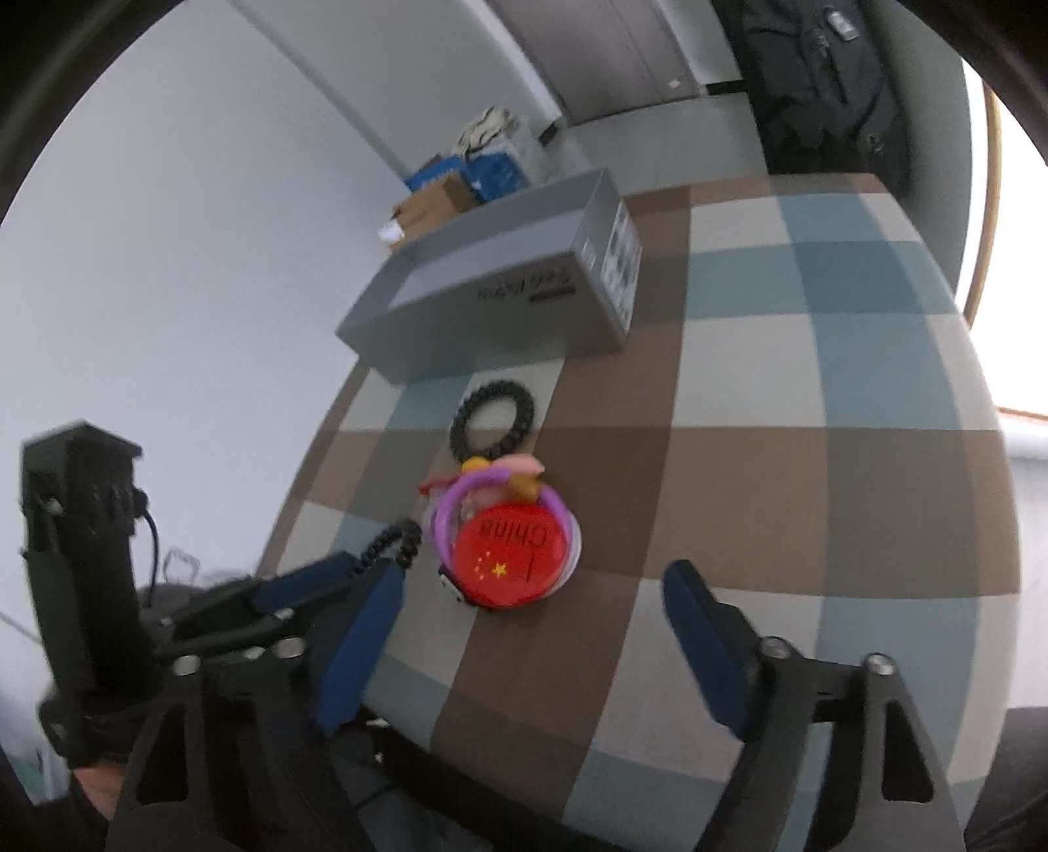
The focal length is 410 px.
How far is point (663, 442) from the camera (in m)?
0.15
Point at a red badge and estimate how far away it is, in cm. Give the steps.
Pixel: (511, 548)
Opposite edges: (453, 555), (564, 555)
Size in pixels = 564 - 453 = 111 px
Actual size: about 4.0 cm
Depth = focal length * actual size / size in pixels = 410 * 4.0 / 111 = 14.8 cm
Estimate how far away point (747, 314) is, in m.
0.16
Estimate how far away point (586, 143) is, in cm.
155.0
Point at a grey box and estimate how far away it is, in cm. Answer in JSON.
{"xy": [529, 276], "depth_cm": 16.2}
